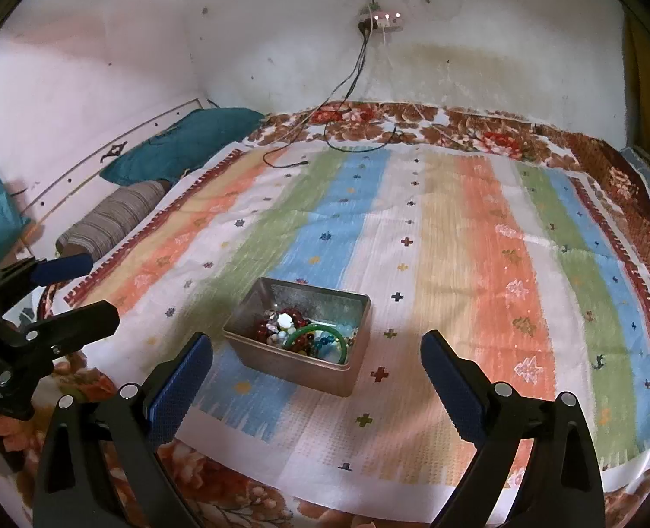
Which one is farther, camera-wise: the spot at (316,224) or the spot at (372,61)?
the spot at (372,61)
How far from the camera would you say the spot at (281,137) is?
92.8 centimetres
the camera and the spot at (170,186) less than 140 centimetres apart? Answer yes or no.
yes
